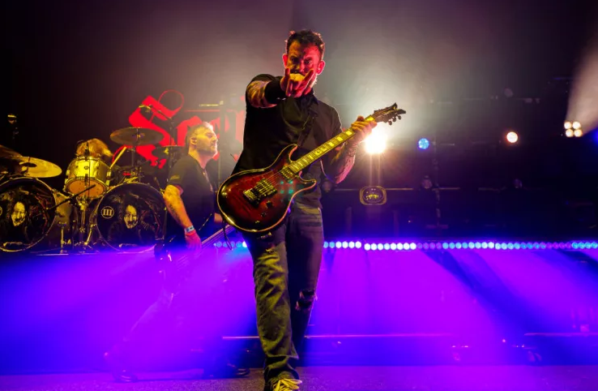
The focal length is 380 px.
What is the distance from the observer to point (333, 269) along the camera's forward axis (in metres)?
3.47

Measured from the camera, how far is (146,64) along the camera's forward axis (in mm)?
6442

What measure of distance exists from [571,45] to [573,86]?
2.34 ft

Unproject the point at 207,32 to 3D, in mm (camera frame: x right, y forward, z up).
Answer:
(-1469, 6177, 2625)

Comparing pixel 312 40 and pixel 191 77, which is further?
pixel 191 77

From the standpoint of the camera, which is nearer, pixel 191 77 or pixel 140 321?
pixel 140 321

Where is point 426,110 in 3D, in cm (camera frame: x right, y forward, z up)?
(207, 625, 138)

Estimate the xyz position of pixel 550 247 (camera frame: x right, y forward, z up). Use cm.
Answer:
(252, 385, -53)

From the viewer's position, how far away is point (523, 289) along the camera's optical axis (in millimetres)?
3259

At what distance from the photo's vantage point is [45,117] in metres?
6.41

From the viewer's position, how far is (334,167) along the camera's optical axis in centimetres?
226

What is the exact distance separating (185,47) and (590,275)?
20.4 ft

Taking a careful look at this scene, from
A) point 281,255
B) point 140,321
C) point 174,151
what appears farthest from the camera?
point 174,151

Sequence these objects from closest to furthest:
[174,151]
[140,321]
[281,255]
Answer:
1. [281,255]
2. [140,321]
3. [174,151]

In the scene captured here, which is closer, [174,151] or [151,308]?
[151,308]

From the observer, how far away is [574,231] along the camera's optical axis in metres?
5.50

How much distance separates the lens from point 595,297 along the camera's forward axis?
295 cm

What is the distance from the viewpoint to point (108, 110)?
21.4 feet

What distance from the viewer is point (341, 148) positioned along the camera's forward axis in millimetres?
2221

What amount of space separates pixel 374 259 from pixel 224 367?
75.2 inches

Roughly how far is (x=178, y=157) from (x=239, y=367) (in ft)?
13.0

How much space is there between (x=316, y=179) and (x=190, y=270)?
1.46 meters

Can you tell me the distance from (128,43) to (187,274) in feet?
16.2
